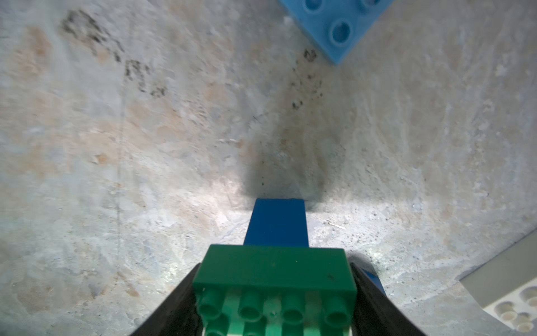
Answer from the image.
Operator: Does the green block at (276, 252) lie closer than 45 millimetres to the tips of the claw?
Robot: yes
